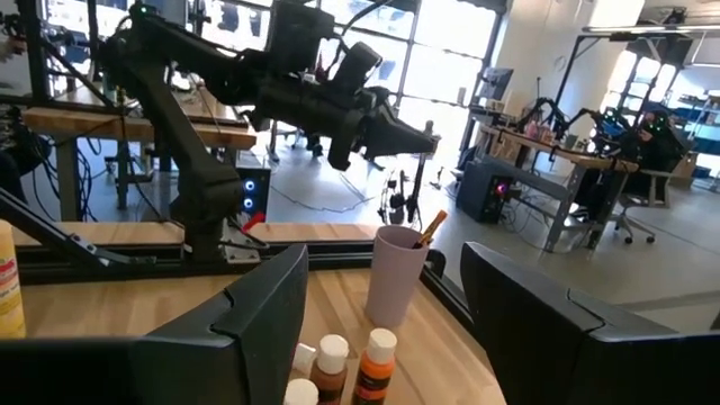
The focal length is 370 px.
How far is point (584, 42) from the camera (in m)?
3.810
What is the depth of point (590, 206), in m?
3.313
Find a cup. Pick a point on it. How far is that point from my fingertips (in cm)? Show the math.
Where the fingertips would meet: at (393, 261), depth ≈ 10.9 cm
Cup: at (393, 276), depth ≈ 49.9 cm
Ahead = object depth − fingertip depth = 49.9 − 10.9 = 39.0 cm
Right of the fingertips ≈ 3.7 cm
Down from the fingertips ≈ 8.7 cm
Straight-line distance = √(ahead² + right² + down²) = √(39.0² + 3.7² + 8.7²) = 40.1 cm
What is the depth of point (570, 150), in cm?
309.2
